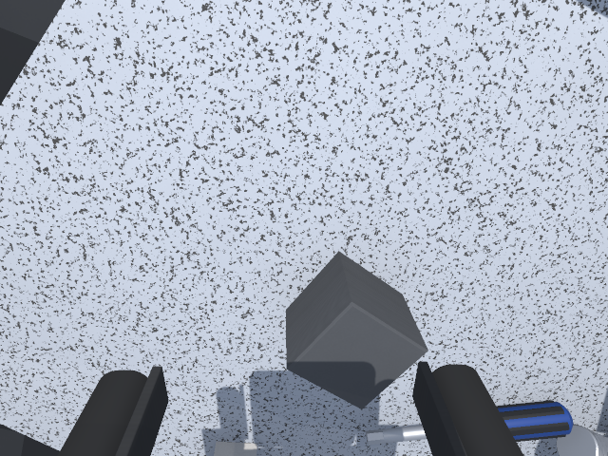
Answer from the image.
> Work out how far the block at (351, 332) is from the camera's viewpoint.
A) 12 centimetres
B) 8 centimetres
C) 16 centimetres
C) 16 centimetres
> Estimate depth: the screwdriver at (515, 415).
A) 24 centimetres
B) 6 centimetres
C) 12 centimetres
A) 24 centimetres
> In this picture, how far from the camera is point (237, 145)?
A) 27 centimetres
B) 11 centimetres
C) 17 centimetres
C) 17 centimetres
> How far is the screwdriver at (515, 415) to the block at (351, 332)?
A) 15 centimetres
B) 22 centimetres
A) 15 centimetres
